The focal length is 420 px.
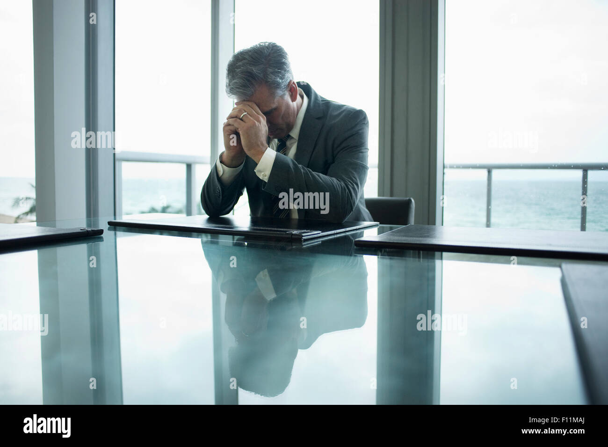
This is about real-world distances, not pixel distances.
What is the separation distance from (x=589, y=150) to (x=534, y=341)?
3091 millimetres

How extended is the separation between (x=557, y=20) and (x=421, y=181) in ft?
4.60

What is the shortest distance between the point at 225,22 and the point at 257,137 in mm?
2596

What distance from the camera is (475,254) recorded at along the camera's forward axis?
708mm

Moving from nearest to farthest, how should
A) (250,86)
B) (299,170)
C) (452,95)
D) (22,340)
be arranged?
(22,340) < (299,170) < (250,86) < (452,95)

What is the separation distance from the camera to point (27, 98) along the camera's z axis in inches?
90.3

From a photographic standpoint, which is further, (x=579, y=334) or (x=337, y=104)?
(x=337, y=104)

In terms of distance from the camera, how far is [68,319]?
0.38 meters

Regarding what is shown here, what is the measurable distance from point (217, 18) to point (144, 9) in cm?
64

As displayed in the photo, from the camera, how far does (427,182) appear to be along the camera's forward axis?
2822 mm

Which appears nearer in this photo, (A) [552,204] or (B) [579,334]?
(B) [579,334]

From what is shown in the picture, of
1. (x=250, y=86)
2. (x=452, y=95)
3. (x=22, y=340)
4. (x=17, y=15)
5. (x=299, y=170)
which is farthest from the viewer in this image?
(x=452, y=95)

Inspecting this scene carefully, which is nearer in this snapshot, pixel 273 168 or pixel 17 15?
pixel 273 168

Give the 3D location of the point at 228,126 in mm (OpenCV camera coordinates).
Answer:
(-258, -331, 1440)

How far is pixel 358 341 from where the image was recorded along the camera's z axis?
12.6 inches

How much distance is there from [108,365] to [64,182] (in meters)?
2.49

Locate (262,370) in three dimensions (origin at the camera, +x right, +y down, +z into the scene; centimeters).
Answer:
(-3, 9, 27)

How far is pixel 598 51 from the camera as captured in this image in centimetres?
278

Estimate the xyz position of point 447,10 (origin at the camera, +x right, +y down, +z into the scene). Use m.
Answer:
(0.95, -1.40, 2.77)

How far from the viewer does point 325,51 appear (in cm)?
333

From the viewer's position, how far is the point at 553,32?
2.80 m

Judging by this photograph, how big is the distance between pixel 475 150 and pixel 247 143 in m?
2.09

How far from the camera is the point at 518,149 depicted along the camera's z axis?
2957 mm
